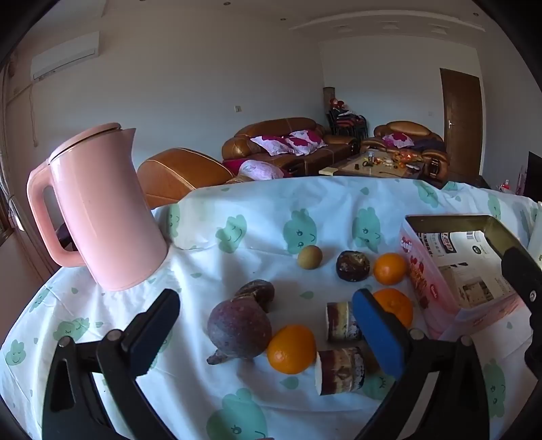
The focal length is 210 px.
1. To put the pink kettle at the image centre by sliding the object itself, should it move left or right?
Right.
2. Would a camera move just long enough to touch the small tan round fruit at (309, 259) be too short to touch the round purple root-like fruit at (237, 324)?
No.
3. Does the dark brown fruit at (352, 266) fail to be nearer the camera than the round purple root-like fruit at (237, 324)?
Yes.
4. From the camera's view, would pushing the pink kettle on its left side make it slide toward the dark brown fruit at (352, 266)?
Yes.
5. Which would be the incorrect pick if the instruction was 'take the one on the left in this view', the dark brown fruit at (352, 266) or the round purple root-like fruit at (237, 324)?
The dark brown fruit.
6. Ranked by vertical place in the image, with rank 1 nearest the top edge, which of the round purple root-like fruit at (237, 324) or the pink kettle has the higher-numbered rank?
The round purple root-like fruit.
